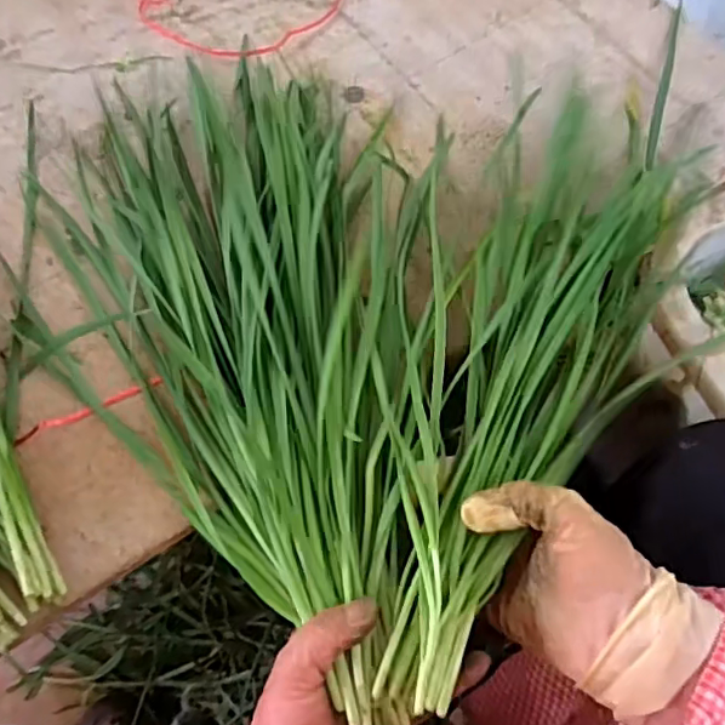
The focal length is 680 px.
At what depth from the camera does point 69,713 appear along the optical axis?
68.1 cm

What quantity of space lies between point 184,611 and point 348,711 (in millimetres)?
419

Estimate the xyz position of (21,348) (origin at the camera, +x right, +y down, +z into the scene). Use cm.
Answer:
(-22.7, -0.9, 44.2)

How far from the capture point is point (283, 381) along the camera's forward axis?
15.15 inches

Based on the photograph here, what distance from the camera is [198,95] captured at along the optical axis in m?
0.529

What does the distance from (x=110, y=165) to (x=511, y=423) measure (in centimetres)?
34.7

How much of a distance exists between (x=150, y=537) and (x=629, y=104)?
0.451 meters

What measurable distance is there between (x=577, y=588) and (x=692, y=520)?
8.0 centimetres

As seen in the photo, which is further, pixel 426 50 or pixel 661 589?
pixel 426 50

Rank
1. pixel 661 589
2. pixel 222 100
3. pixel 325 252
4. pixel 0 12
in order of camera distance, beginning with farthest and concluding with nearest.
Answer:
pixel 0 12 > pixel 222 100 > pixel 325 252 > pixel 661 589

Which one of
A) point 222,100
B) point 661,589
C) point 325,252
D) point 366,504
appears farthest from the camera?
point 222,100

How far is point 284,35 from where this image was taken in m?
0.564

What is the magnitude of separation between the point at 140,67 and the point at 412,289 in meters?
0.298

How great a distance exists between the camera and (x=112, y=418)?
0.423 m

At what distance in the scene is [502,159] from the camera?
485 mm

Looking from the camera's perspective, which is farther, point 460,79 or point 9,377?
point 460,79

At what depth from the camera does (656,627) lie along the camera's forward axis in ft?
0.974

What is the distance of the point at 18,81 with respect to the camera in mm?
544

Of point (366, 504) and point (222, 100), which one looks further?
point (222, 100)

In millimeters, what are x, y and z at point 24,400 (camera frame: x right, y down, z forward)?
(-219, 25, 431)

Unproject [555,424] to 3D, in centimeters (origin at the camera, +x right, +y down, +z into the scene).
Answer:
(10.5, 3.5, 37.9)

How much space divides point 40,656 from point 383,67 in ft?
2.231

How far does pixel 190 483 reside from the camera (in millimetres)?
395
